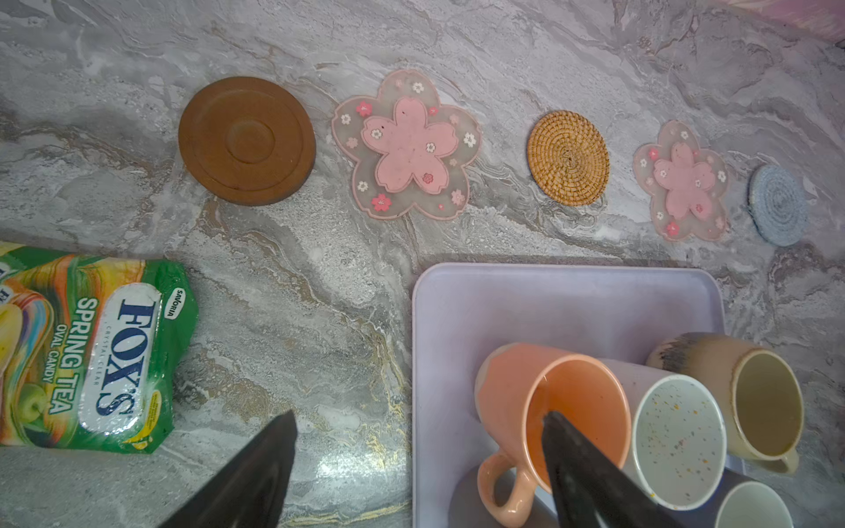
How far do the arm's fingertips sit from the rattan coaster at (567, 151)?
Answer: Close to 34.7 centimetres.
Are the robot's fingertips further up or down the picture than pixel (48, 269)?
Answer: The robot's fingertips are further down in the picture.
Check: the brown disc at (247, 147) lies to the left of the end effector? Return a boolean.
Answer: True
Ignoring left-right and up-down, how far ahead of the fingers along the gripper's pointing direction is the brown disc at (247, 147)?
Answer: 21.5 centimetres more.
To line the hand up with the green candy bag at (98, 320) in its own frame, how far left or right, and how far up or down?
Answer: Move the gripper 22.7 centimetres to the left and 4.2 centimetres down.
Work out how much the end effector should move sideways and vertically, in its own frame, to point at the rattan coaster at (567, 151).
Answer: To center the rattan coaster at (567, 151) on the tool axis, the gripper moves 17.3 centimetres to the right and 3.8 centimetres up.
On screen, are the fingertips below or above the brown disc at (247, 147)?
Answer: The fingertips appear below the brown disc at (247, 147) in the image.
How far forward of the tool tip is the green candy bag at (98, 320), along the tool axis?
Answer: Looks like 10.6 centimetres.
